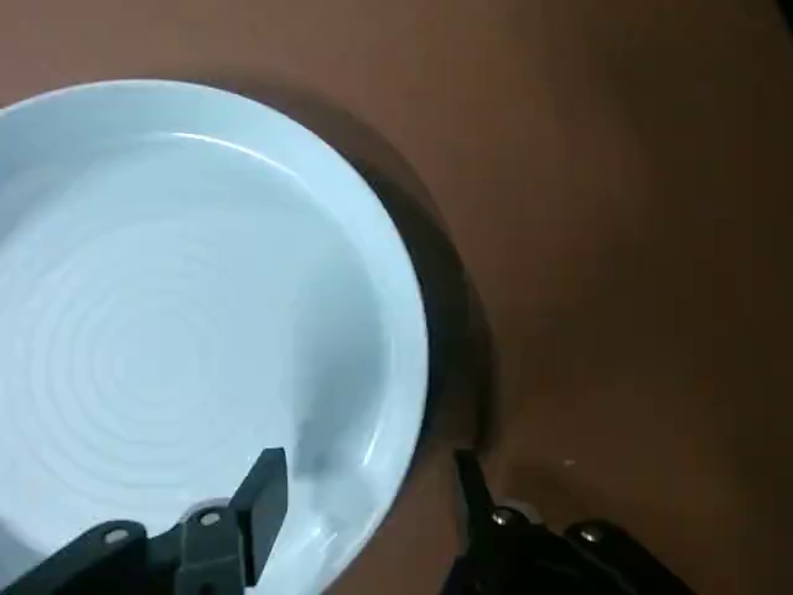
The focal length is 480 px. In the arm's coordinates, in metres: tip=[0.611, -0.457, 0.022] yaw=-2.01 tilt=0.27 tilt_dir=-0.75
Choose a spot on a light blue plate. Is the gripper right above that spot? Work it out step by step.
Light blue plate: pixel (186, 322)
Going straight down, the gripper lands at: (371, 467)
Offset right in the picture ≈ -0.062 m
Offset up in the picture ≈ 0.048 m
Picture right, in the arm's axes = (cos(yaw), sin(yaw)) = (cos(-2.01), sin(-2.01)) = (-0.425, -0.905)
Picture up, in the arm's axes = (-sin(yaw), cos(yaw)) = (0.905, -0.425)
Move = offset right × picture right + offset up × picture up = -0.062 × (-0.425, -0.905) + 0.048 × (0.905, -0.425) = (0.070, 0.036) m
Goal = tip + move = (0.611, -0.457) + (0.070, 0.036) = (0.681, -0.421) m
Distance to move = √(0.070² + 0.036²) = 0.079 m
Lined up (within 0.02 m)? 0.079 ≥ 0.02, so no
